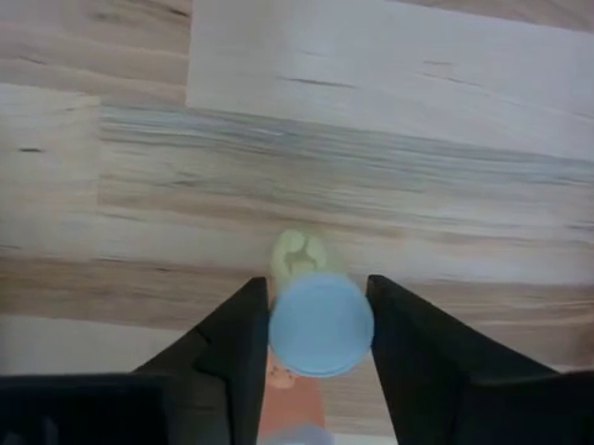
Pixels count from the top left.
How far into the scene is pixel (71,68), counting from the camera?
5.4 inches
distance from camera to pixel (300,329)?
3.8 inches
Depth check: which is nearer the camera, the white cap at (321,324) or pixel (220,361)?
Pixel (220,361)
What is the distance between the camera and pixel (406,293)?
3.7 inches
